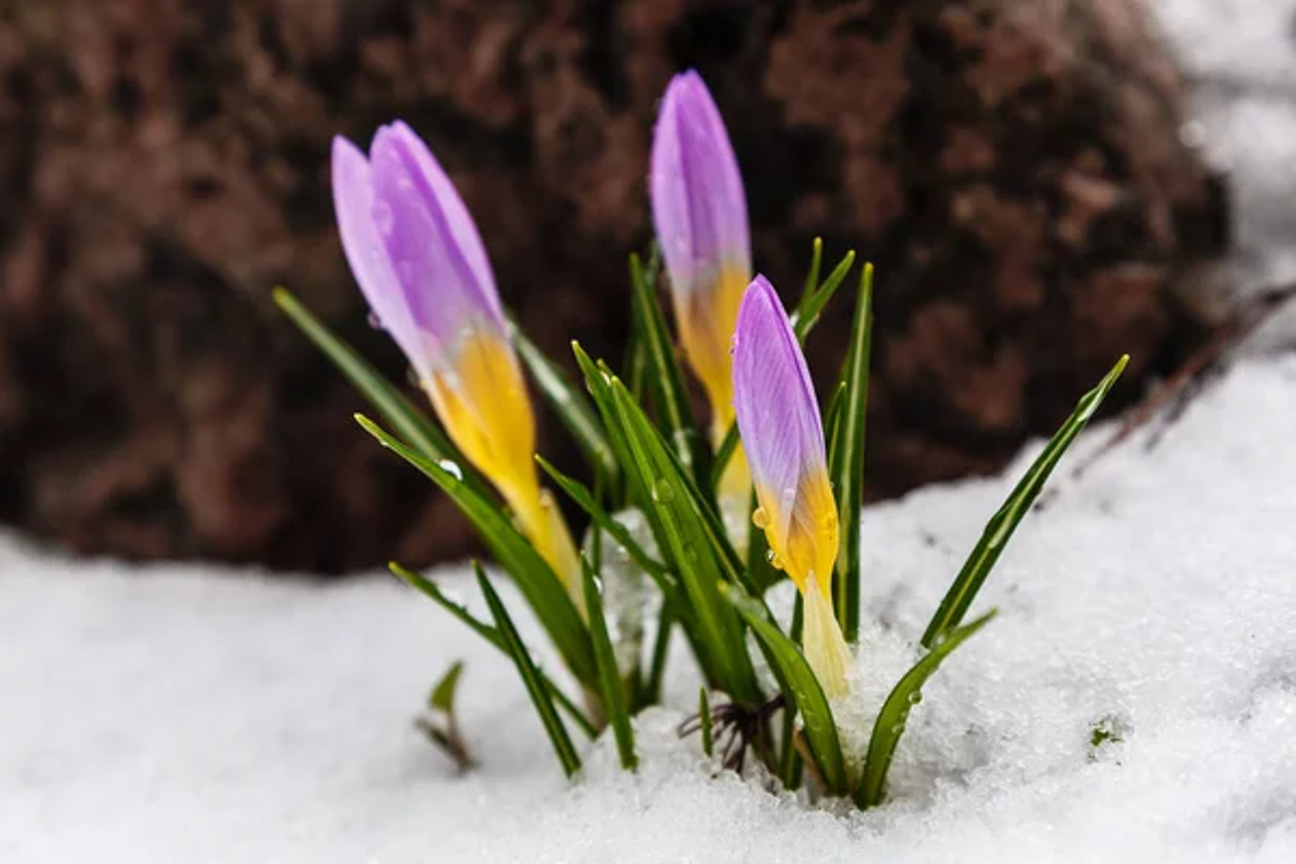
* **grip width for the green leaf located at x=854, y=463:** 0.5 cm
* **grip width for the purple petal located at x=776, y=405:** 1.0 cm
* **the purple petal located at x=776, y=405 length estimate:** 3.2 cm
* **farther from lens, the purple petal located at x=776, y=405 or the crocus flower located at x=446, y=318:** The crocus flower
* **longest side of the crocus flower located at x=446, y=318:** 7.5 cm
